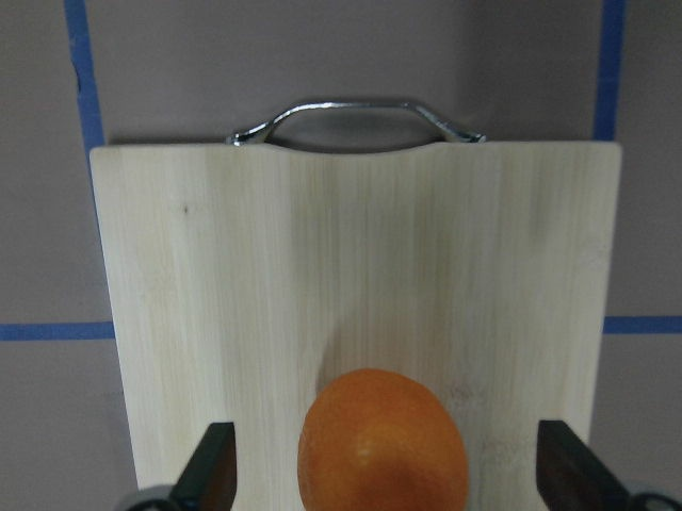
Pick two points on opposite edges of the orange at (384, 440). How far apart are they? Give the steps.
Physical size ≈ 6.8 cm
Edge pixels: (299, 440), (460, 440)
Size in the image = 460 − 299 = 161 px
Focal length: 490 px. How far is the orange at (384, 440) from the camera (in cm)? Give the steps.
Distance from the camera = focal length × physical size / size in the image = 490 × 6.8 / 161 = 20.7 cm
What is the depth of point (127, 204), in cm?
23.3
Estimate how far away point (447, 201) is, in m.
0.225
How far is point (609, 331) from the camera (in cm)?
25.4
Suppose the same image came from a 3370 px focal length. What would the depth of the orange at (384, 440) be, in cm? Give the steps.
Distance from the camera = focal length × physical size / size in the image = 3370 × 6.8 / 161 = 142.3 cm
